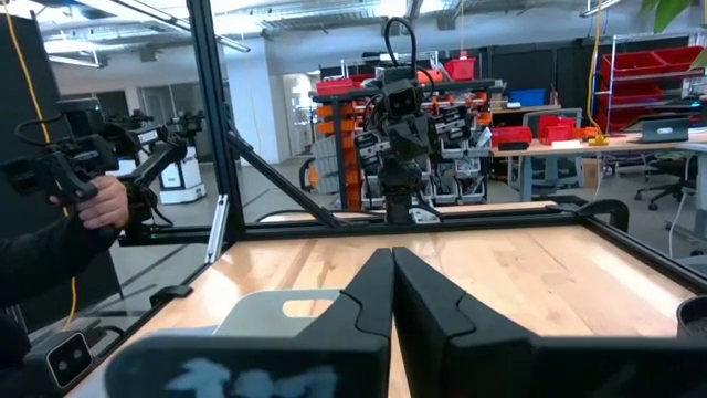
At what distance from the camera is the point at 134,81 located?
460.7 cm

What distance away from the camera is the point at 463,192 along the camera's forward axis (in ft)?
7.739

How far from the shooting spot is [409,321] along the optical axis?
81mm

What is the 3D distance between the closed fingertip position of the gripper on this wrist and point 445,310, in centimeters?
4.4

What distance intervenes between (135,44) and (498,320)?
5.672 meters

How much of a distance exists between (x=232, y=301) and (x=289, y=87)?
471.9 cm

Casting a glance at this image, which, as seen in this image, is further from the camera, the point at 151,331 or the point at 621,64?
the point at 621,64

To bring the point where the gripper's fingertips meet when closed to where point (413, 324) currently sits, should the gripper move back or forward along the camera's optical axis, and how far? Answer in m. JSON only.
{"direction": "back", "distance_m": 0.032}

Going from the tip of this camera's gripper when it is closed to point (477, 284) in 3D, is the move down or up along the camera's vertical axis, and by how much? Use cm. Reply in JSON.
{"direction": "down", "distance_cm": 10.4}

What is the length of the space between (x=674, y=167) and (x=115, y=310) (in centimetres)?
438.5

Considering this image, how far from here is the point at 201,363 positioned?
0.114ft

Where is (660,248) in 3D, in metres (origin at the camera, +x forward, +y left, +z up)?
(2.301, -1.987, -0.310)

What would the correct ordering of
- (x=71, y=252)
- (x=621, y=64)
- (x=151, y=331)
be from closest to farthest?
(x=151, y=331) < (x=71, y=252) < (x=621, y=64)

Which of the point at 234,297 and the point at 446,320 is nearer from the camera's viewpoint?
the point at 446,320

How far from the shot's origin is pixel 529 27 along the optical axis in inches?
155.88

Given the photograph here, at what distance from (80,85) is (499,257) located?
576.0 cm

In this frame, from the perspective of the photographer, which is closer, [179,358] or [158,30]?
[179,358]

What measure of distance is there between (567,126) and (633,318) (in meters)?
2.337

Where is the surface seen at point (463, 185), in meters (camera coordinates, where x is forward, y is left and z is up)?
(2.358, -0.716, 0.102)

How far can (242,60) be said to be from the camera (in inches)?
187.26

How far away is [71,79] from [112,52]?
2.104 feet

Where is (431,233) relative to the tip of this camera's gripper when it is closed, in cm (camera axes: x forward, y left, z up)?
(62.7, -14.7, -5.0)

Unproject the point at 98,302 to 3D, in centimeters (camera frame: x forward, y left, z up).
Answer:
(211.1, 153.0, -60.8)

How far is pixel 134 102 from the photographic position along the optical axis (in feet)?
15.217

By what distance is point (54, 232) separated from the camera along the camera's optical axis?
20.28 inches

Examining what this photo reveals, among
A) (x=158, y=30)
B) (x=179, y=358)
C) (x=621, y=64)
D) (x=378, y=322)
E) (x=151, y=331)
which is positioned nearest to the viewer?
(x=179, y=358)

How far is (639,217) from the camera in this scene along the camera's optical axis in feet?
9.364
